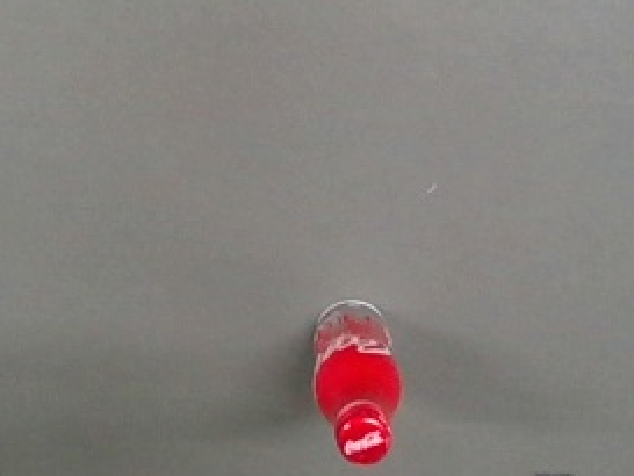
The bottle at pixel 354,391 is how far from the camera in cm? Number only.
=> 54.3
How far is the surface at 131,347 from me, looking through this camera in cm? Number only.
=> 64.8
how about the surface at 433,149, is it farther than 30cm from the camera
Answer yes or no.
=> yes
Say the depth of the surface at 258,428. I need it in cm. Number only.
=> 65.9
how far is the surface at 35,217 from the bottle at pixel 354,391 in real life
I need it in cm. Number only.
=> 25.3
